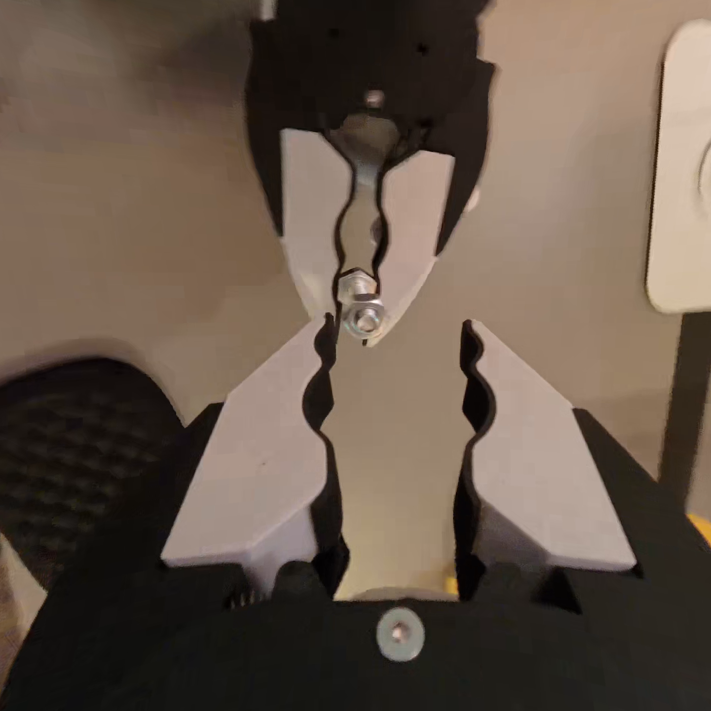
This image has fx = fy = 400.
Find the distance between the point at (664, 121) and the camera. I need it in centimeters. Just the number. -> 30.4
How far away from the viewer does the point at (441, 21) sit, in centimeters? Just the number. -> 13.5
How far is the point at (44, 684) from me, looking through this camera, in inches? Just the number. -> 2.0
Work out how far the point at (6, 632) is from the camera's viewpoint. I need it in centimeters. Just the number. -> 140.9
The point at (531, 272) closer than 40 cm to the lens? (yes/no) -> Yes.
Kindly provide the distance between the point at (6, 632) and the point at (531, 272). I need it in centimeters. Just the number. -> 193.1
